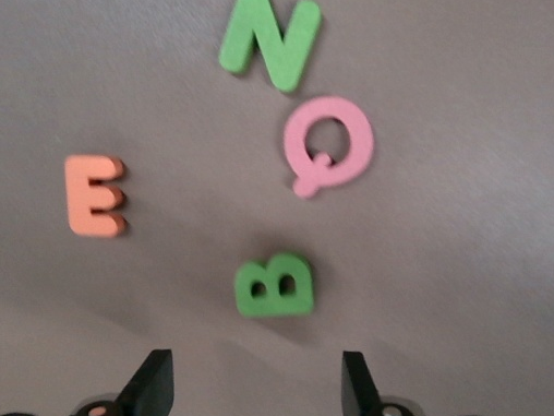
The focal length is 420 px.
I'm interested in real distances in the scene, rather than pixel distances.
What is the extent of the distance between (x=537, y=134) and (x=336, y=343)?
115 mm

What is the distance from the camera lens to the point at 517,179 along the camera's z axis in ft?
0.53

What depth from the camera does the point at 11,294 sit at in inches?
7.43

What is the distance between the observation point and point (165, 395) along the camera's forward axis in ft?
0.48

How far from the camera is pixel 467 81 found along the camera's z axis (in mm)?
157

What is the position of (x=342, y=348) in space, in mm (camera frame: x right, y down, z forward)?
(29, 61, 181)

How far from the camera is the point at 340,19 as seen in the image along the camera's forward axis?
156mm

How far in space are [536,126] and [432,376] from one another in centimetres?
11.1

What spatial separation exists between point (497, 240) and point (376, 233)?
0.159 feet

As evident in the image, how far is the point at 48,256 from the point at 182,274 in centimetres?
6.0

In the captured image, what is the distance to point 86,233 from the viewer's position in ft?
0.56

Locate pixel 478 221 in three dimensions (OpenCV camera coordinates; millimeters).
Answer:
(80, 5, 166)

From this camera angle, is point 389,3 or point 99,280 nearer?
point 389,3

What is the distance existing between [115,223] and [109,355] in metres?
0.07

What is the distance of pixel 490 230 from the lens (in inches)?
6.55

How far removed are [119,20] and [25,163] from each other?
0.07m

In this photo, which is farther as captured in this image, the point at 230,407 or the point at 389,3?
the point at 230,407

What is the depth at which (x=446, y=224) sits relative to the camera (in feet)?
0.55

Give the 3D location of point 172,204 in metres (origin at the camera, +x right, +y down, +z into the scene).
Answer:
(-0.043, -0.001, 0.175)

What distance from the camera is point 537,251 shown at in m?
0.17

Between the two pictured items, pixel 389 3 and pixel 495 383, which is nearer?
pixel 389 3
